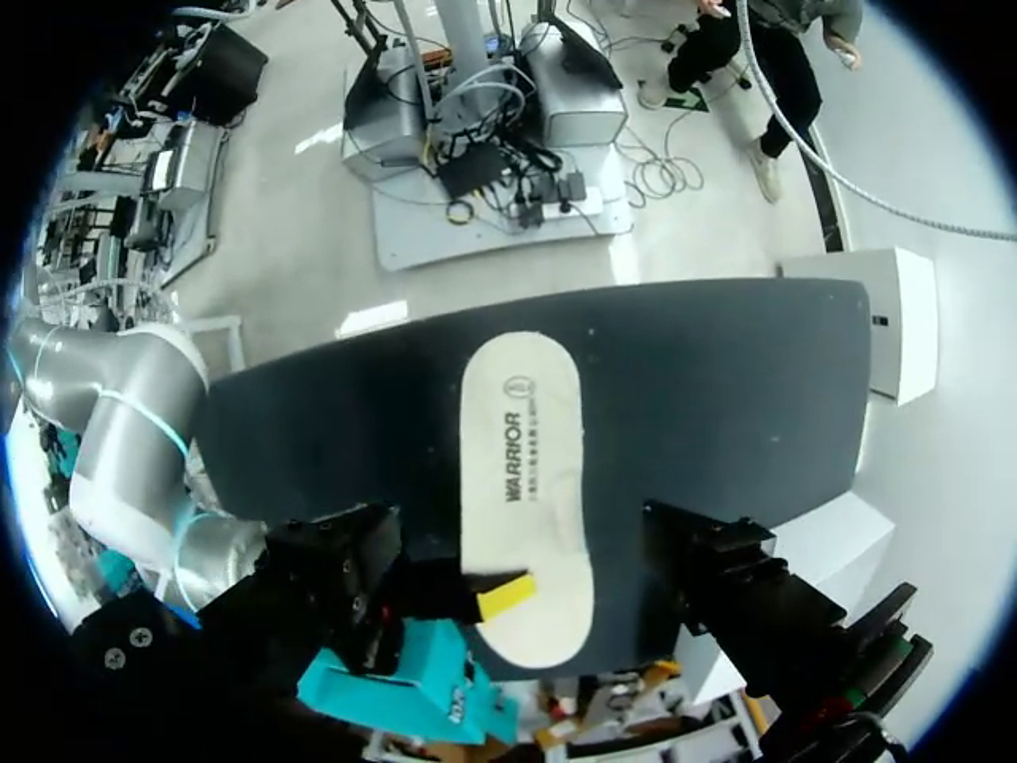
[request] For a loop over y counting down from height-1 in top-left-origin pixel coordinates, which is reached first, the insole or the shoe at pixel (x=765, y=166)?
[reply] the insole
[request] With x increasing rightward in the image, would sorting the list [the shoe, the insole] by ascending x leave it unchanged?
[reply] no
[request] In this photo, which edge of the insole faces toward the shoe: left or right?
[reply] right
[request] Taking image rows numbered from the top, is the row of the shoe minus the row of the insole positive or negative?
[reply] negative
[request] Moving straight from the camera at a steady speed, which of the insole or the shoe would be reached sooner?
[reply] the insole
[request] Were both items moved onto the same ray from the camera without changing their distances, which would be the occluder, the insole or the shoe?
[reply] the insole
